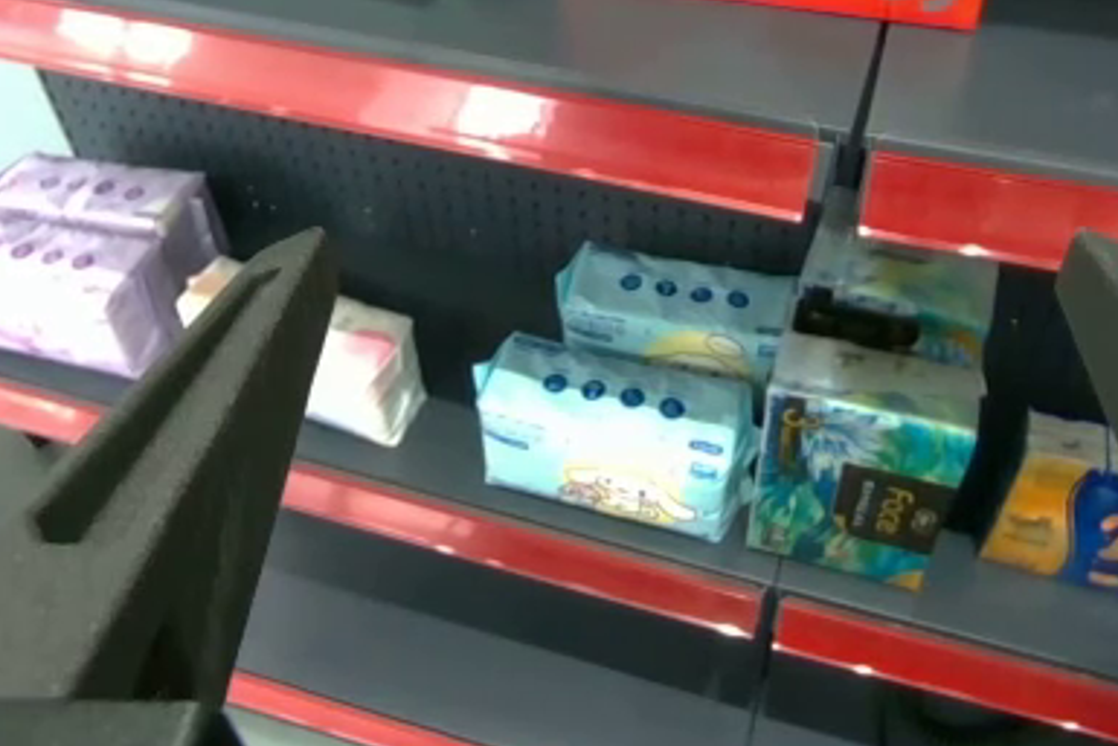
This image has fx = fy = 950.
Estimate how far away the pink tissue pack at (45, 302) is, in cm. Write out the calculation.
Physical size ≈ 11.1 cm
Endpoints: (38, 354), (56, 225)
Apparent size = √((56 − 38)² + (354 − 225)²) = 130 px
Distance = focal length × physical size ÷ apparent size = 950 × 11.1 ÷ 130 = 81.1 cm
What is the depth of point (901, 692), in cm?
100.8
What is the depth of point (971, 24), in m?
0.509
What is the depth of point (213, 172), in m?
0.932
